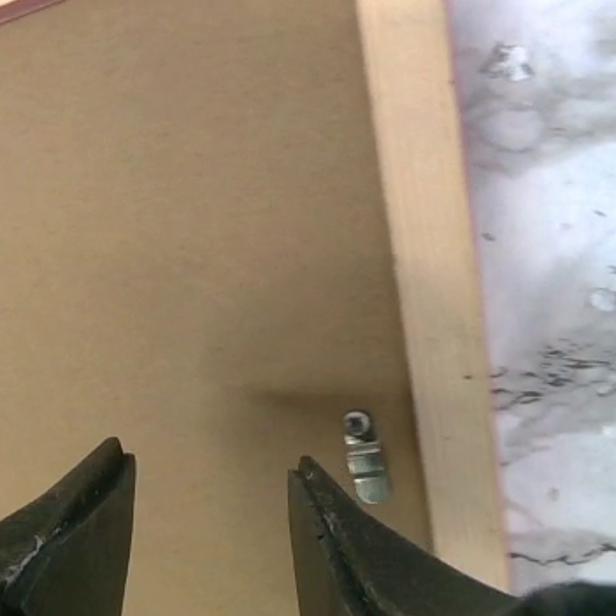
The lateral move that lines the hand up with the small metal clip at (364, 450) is thirty-eight millimetres right.
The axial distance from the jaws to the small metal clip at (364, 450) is seventeen millimetres.
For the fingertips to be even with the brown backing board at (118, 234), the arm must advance sixty-five millimetres.
